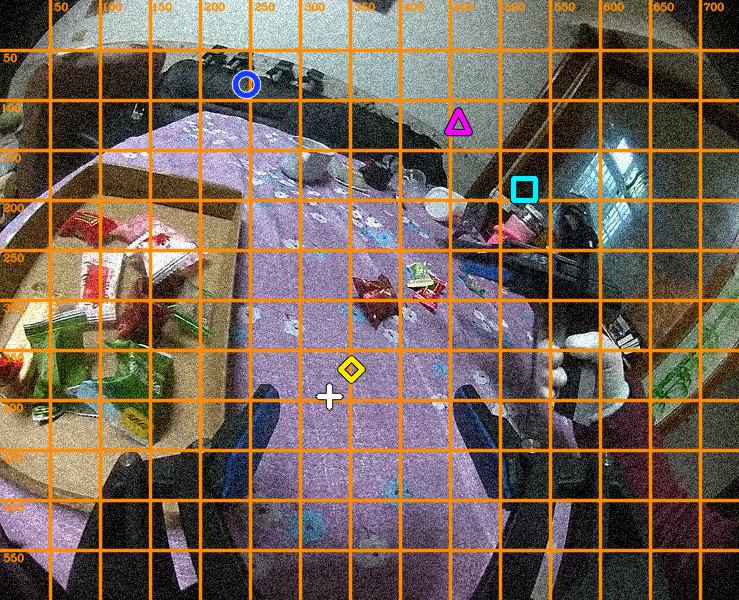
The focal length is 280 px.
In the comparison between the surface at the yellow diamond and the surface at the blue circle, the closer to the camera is the surface at the yellow diamond.
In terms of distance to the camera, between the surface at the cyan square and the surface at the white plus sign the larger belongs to the surface at the cyan square.
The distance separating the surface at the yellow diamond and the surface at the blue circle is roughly 1692 mm.
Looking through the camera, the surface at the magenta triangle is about 1595 mm away.
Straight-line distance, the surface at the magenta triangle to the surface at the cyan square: 664 mm.
